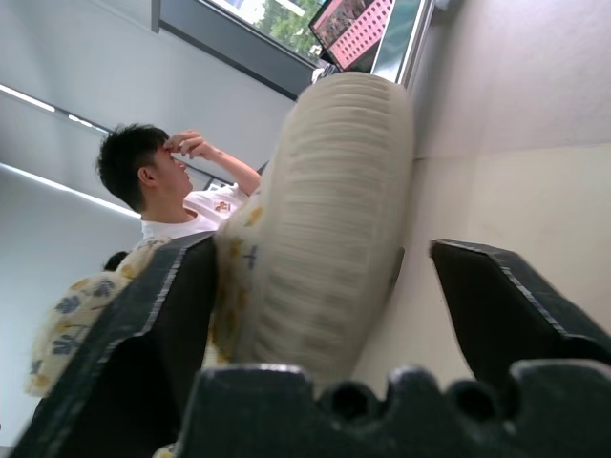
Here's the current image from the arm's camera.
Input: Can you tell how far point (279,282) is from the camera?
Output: 8.0 centimetres
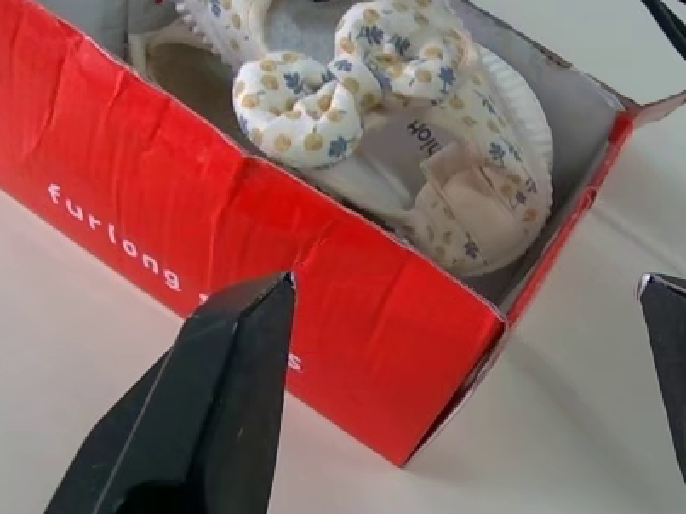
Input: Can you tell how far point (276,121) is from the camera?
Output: 18.1 centimetres
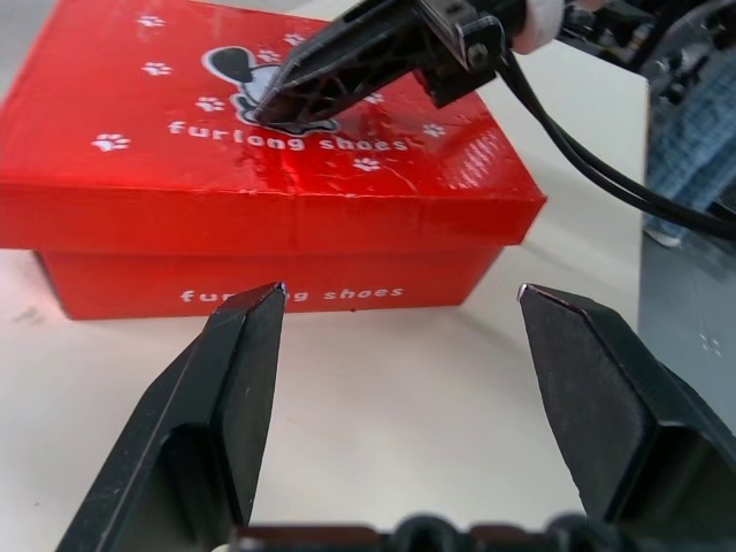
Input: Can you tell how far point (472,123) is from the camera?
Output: 22.7 centimetres
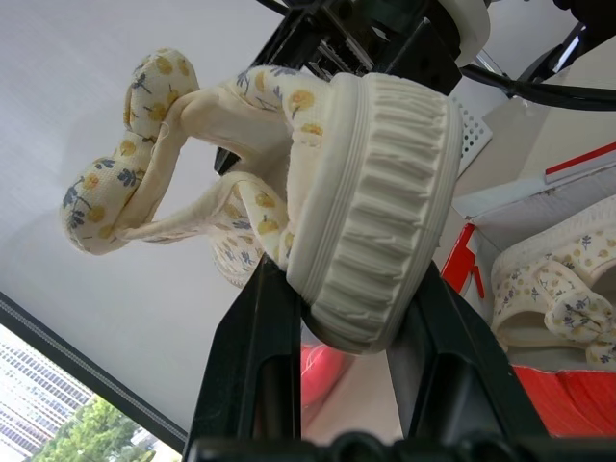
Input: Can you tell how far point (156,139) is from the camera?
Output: 11.7 centimetres
